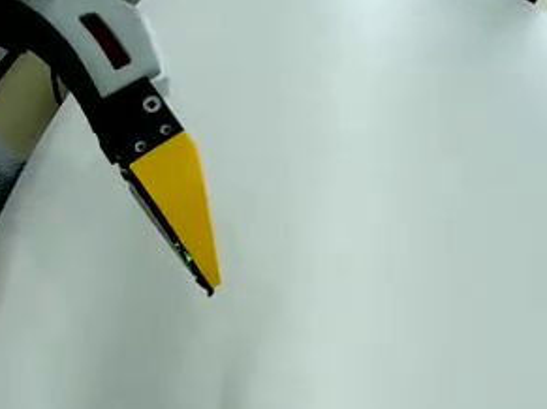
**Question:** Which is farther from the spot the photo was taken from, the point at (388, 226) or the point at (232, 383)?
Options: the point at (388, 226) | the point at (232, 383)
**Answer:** the point at (388, 226)

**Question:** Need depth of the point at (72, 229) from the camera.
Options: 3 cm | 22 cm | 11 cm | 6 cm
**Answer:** 22 cm

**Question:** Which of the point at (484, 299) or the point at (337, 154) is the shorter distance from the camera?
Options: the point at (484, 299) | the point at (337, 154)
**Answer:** the point at (484, 299)

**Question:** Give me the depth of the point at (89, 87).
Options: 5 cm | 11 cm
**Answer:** 11 cm

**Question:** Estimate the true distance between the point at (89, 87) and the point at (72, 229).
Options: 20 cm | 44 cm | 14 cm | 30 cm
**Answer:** 14 cm

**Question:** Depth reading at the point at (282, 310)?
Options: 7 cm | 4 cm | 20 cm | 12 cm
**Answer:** 20 cm

